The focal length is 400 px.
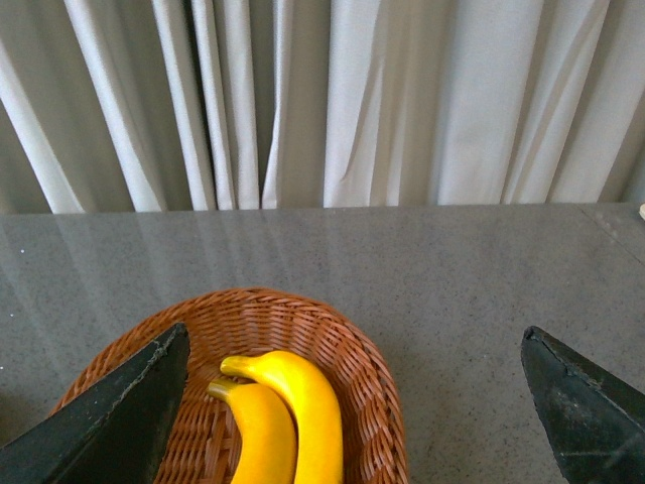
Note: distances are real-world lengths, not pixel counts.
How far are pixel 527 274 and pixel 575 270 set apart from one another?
6.7 centimetres

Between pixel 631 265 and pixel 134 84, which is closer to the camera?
pixel 631 265

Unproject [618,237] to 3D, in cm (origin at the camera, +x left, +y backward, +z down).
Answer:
(-42.9, -57.7, -1.3)

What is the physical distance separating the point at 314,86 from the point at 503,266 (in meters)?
0.355

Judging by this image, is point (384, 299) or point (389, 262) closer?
point (384, 299)

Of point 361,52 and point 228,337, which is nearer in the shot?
point 228,337

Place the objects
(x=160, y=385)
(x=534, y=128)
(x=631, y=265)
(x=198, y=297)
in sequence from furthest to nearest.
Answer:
1. (x=534, y=128)
2. (x=631, y=265)
3. (x=198, y=297)
4. (x=160, y=385)

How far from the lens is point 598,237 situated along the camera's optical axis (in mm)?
578

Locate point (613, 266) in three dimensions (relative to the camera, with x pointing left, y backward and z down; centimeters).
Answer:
(-37.8, -51.7, 2.6)

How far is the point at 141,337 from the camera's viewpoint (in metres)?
0.341

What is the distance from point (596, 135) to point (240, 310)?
1.856 ft

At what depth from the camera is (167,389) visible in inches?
3.40

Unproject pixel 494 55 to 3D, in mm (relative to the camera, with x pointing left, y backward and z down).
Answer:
(-221, -512, -246)

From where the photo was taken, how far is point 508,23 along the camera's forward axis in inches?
19.15

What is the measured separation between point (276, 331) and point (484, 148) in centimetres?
42.0

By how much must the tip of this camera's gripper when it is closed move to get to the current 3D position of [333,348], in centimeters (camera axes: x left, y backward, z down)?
(-0.1, -24.2, 6.4)

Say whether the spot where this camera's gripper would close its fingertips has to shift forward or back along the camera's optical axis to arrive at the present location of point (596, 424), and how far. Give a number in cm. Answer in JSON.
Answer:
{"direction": "back", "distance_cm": 2.4}

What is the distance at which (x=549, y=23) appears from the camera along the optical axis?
49.4cm

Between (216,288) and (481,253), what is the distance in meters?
0.354

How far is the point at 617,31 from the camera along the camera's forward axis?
0.505 metres

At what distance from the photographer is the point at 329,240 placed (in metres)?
0.580

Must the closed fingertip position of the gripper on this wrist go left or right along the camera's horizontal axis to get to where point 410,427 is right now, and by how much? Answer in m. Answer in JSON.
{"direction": "right", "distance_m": 0.067}

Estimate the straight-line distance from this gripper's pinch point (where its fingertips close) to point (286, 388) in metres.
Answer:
0.234

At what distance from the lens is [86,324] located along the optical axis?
444 mm

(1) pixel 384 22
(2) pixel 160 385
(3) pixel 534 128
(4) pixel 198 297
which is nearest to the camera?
(2) pixel 160 385

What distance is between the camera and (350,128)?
0.559 m

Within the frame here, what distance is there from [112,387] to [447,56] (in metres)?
0.583
